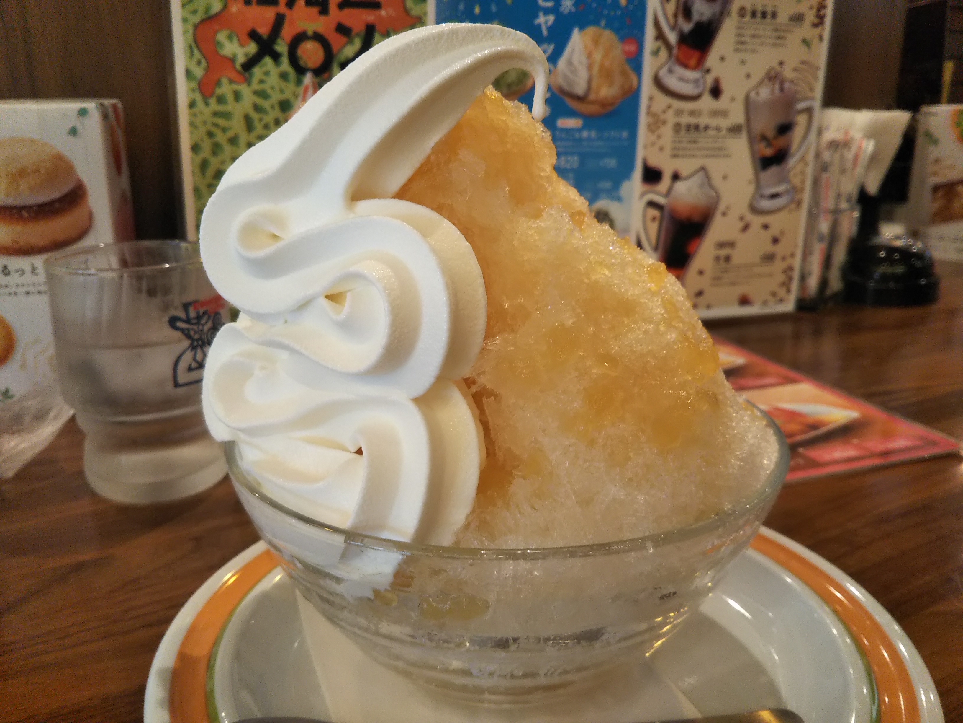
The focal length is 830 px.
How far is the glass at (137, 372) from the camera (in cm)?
35.4
